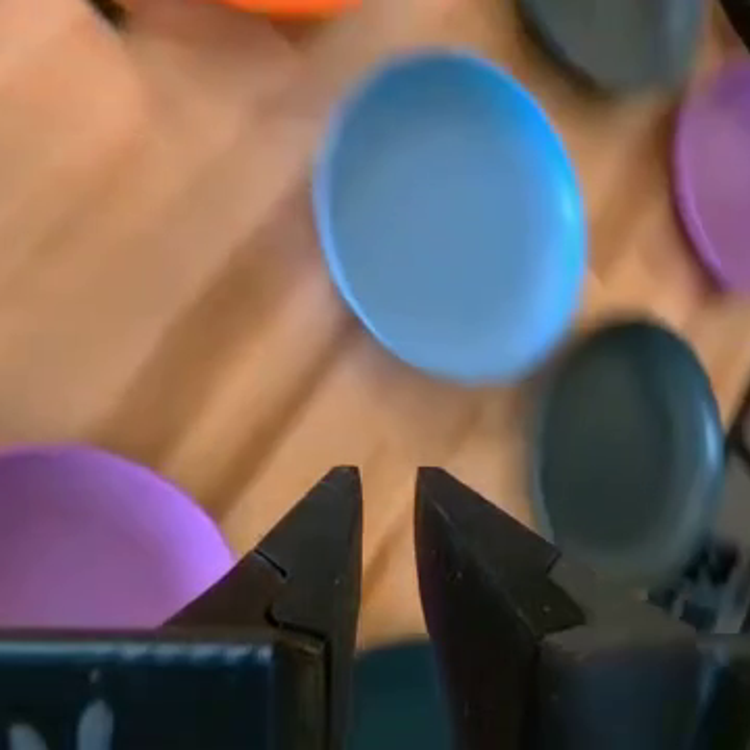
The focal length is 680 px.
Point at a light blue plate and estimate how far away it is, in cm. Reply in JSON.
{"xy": [446, 190], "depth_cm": 43.3}
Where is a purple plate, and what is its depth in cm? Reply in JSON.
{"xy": [748, 180], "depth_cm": 59.0}
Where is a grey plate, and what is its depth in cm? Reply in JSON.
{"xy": [628, 428], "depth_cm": 50.4}
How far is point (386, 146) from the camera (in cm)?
40.9
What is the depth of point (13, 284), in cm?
31.2
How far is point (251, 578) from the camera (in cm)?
6.7
